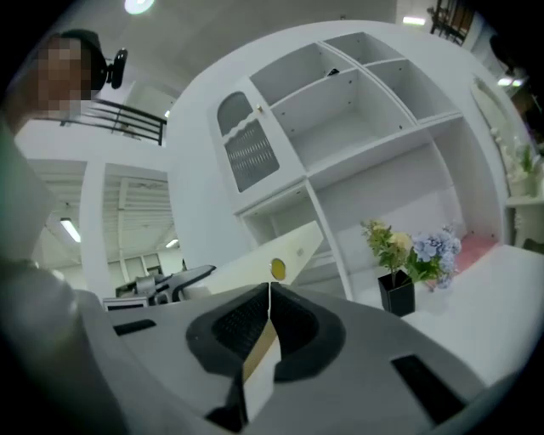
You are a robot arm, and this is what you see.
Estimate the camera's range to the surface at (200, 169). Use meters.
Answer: 0.948 meters
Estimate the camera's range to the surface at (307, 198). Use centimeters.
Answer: 55.6 centimeters
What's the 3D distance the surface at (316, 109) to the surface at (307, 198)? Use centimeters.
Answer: 40.4 centimeters
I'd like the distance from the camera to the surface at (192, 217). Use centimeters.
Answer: 103.0 centimeters
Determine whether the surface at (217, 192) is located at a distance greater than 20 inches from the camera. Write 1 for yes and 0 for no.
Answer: 1
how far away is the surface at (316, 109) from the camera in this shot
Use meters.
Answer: 0.440 meters
